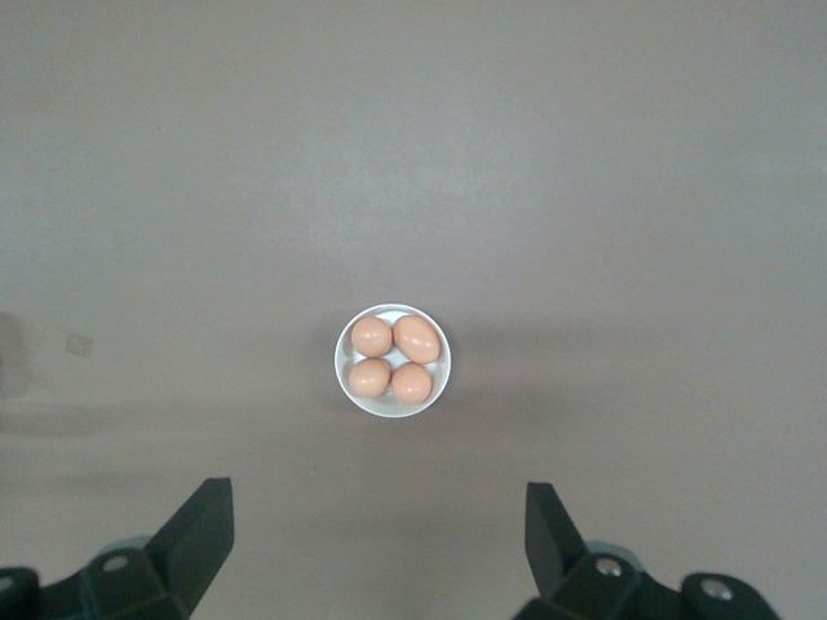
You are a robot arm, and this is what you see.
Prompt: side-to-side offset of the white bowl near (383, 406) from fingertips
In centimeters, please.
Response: left: 2.1 cm

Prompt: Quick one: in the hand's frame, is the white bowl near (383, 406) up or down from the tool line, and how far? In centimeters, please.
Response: down: 8.1 cm

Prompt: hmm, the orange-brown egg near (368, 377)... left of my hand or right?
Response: left

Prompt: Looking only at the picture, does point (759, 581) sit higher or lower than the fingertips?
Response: lower

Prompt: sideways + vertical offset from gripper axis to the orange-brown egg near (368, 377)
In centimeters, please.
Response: left: 3.5 cm, down: 4.8 cm

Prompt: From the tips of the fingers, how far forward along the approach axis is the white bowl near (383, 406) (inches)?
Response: 14.1 in

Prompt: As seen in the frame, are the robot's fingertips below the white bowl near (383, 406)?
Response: yes

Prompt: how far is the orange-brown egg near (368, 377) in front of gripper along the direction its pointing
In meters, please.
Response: 0.346 m

